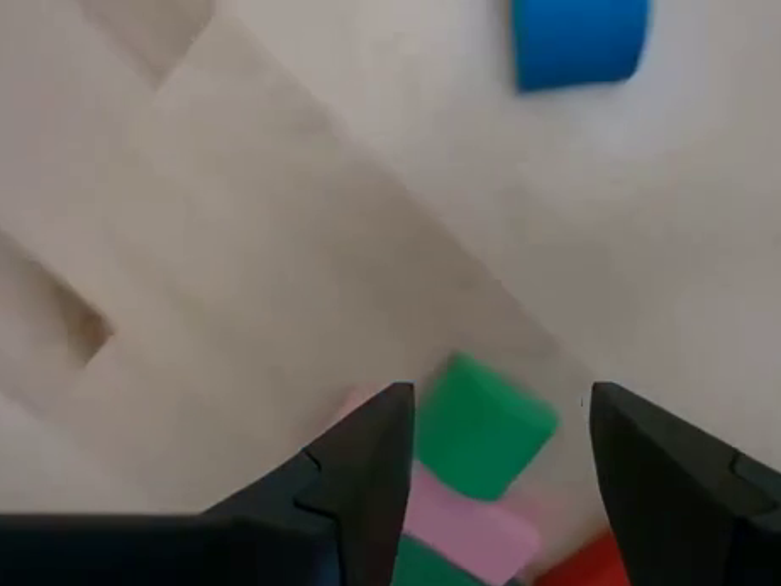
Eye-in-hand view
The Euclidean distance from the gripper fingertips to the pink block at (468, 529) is 8.7 centimeters.
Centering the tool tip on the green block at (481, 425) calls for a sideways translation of 0.2 centimeters left.
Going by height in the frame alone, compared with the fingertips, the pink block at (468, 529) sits lower.
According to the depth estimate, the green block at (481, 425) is 16.1 centimeters from the camera.
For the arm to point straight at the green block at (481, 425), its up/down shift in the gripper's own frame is 3.3 centimeters down.
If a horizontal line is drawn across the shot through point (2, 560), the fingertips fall above it.
